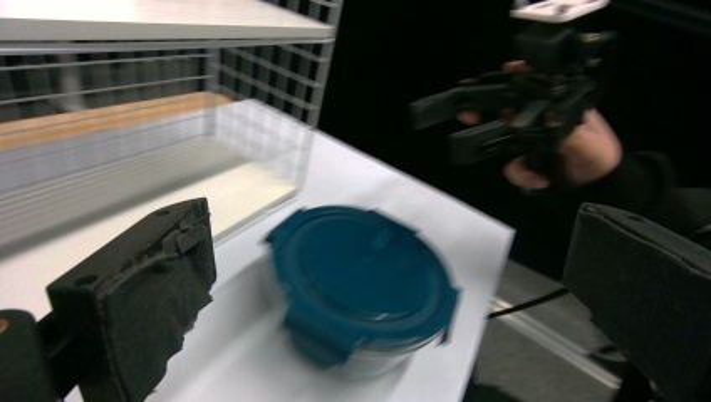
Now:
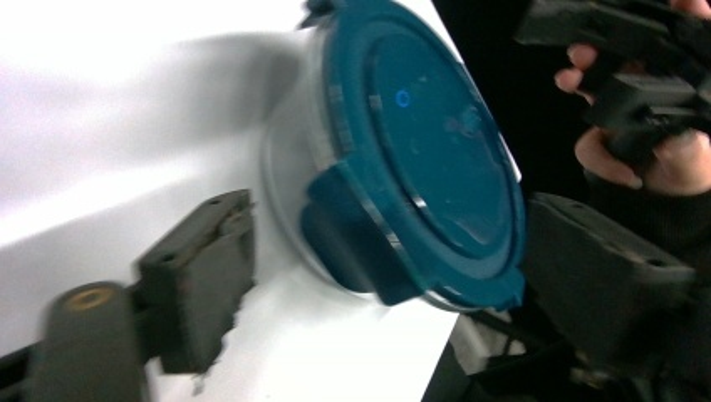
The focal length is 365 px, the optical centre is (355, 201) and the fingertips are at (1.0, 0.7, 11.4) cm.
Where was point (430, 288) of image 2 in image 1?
[360, 348]
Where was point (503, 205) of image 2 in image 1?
[425, 276]
